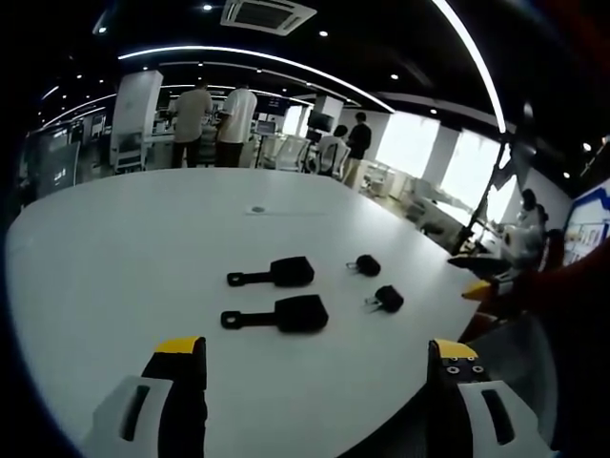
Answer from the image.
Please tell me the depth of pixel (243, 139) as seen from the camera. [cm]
210.0 cm.
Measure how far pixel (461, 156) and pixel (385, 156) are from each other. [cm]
217.4 cm.
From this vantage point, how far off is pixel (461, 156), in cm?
336.2 cm.
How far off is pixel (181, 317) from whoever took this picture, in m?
0.233 m.
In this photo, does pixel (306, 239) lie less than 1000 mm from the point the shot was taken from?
Yes.
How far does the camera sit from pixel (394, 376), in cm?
23.7 cm.
